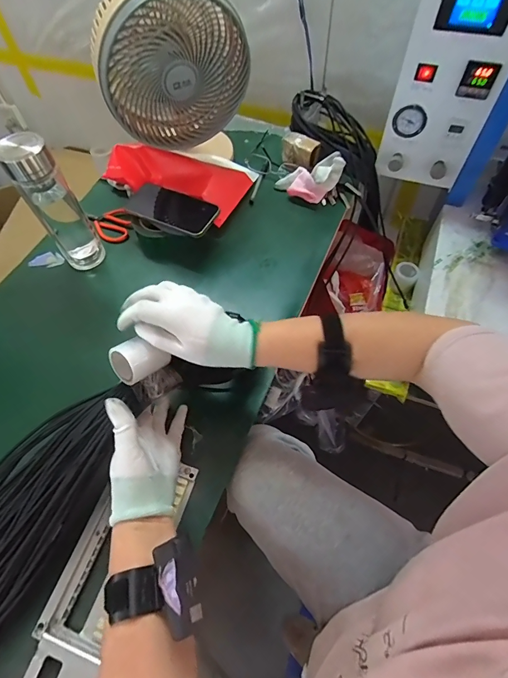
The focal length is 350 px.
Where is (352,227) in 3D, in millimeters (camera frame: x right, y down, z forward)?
(222, -250, 797)

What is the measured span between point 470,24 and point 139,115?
1.695 ft

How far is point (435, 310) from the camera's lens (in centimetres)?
63.8

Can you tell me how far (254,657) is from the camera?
2.830ft

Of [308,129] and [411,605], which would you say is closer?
[411,605]

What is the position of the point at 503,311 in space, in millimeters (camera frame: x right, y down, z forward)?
(416, -45, 592)

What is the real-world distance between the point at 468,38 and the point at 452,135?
5.45 inches

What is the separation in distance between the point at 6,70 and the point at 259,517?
160.0 centimetres

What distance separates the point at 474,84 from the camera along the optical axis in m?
0.555

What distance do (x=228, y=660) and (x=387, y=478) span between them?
62.9 cm

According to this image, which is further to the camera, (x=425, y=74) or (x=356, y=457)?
(x=356, y=457)

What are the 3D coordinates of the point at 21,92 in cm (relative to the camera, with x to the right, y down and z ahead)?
(-81.7, -86.6, 124.7)

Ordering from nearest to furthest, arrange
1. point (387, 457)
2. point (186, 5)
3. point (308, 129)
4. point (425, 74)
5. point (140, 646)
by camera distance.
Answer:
point (140, 646)
point (186, 5)
point (425, 74)
point (308, 129)
point (387, 457)

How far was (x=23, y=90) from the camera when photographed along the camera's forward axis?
1.240 metres

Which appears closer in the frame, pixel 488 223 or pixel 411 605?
pixel 411 605

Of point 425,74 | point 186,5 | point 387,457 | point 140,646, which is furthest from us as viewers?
point 387,457

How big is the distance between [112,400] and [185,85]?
1.577 ft

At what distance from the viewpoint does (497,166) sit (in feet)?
2.190

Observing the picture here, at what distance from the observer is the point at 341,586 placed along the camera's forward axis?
432mm

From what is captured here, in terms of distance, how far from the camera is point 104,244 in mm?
646

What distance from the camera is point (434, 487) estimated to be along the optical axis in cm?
103.5

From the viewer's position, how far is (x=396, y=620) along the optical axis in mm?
273

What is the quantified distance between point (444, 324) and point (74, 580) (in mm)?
478
